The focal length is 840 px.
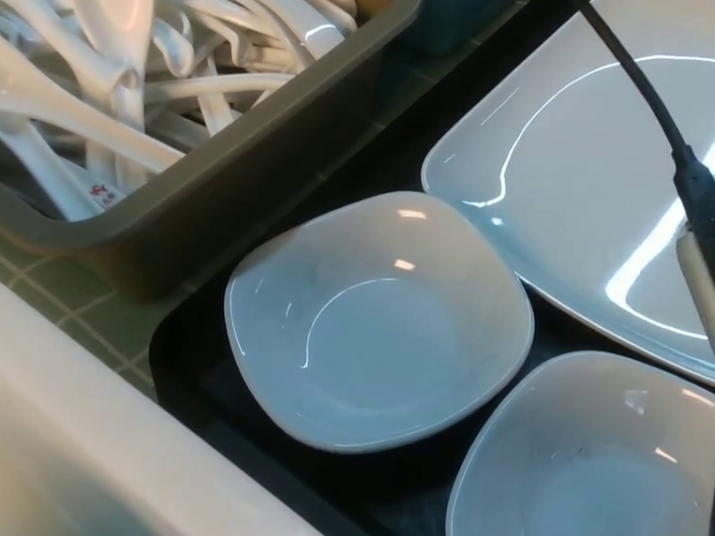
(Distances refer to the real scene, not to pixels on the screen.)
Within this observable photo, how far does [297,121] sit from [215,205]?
5.3cm

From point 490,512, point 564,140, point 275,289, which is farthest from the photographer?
point 564,140

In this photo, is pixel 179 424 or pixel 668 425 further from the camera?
pixel 668 425

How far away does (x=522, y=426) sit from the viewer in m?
0.338

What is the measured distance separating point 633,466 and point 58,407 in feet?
0.741

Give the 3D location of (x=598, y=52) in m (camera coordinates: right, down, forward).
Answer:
(0.143, -0.129, 0.495)

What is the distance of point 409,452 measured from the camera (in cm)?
35.9

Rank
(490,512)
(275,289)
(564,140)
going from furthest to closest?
(564,140) > (275,289) > (490,512)

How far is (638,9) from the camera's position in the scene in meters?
0.506

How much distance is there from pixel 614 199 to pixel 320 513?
22.5cm

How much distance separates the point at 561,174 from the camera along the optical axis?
44.7 centimetres

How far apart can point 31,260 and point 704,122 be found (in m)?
0.363

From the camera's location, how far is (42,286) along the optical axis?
43.3cm

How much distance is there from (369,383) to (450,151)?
142 mm

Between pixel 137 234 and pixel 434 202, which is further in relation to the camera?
pixel 434 202

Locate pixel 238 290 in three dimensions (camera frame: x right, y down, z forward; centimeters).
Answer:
(-5.2, 1.0, 38.5)

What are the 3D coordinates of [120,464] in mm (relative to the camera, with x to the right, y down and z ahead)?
(-58, 49, 219)

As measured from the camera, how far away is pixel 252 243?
0.435 m

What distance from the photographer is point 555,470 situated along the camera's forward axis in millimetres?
341

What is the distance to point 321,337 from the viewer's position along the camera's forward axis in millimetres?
395

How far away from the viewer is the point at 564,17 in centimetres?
52.3

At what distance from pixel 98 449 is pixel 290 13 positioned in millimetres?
269

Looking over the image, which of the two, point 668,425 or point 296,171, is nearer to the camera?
point 668,425
